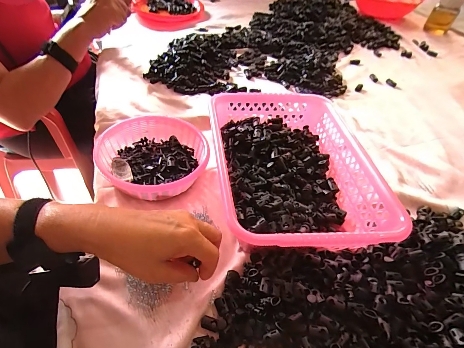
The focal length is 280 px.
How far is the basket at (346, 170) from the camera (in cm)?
41.8
